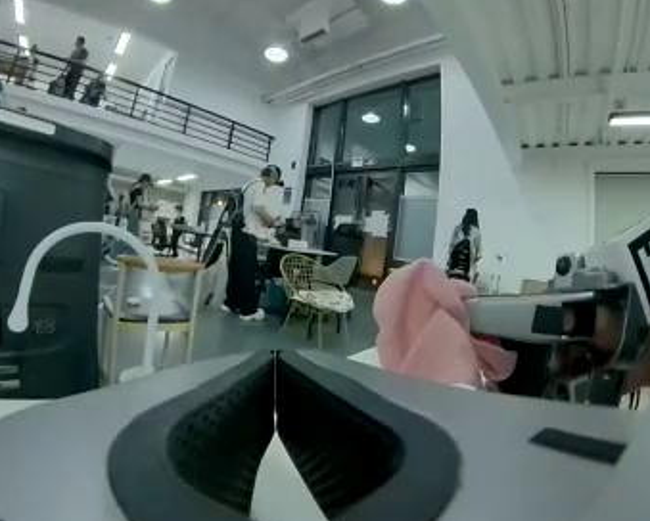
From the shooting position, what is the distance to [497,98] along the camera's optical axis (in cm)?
255.2

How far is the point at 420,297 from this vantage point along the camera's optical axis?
8.83 inches

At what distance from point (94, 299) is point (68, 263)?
0.464 ft

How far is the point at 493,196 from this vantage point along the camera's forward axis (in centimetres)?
433.4

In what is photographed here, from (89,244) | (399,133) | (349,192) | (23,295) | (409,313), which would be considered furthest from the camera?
(349,192)

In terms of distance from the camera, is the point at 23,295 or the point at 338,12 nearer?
the point at 23,295

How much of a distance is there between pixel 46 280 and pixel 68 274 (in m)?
0.056

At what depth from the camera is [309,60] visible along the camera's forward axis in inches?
225.00

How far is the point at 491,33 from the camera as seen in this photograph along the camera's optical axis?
1.780m

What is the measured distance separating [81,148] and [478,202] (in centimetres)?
507.0

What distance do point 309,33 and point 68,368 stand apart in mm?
6126

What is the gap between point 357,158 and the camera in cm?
636.0

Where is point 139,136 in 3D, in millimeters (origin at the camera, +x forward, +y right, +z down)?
(5021, -3984, -2606)

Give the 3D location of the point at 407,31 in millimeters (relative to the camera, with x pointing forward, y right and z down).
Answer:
(4499, 1768, -4277)

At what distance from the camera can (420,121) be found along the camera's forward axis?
17.733ft

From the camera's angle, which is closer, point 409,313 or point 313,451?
point 313,451

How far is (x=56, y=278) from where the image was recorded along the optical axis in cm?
51.9

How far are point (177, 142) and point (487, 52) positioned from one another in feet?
20.342

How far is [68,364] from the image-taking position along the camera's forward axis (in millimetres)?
567

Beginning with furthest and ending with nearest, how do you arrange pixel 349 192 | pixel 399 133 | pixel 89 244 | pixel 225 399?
pixel 349 192 > pixel 399 133 > pixel 89 244 > pixel 225 399

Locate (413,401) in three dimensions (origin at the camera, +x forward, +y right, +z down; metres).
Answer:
(0.075, 0.024, 0.038)

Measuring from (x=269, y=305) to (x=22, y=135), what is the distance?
9.690ft

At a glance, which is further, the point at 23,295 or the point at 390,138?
the point at 390,138
